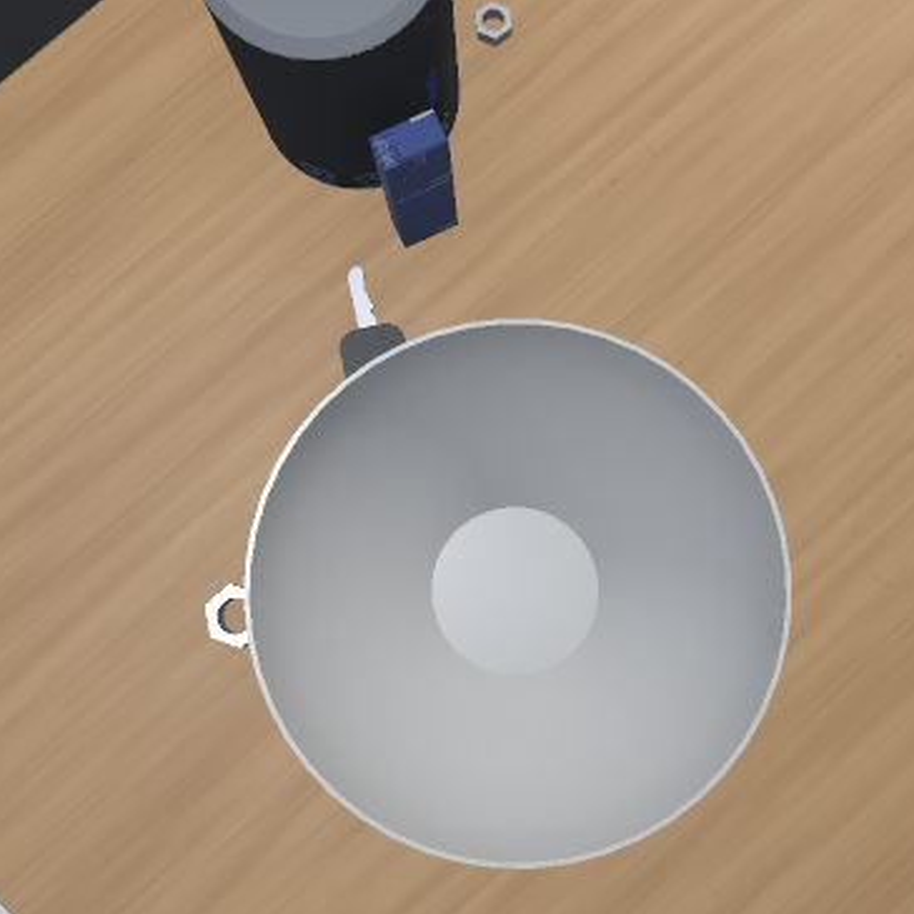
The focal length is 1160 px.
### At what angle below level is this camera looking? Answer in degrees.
82°

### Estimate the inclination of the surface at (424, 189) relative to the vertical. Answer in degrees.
0°

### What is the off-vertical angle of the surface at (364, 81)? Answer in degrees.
0°

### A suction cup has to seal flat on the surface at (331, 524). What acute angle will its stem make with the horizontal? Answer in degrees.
35°

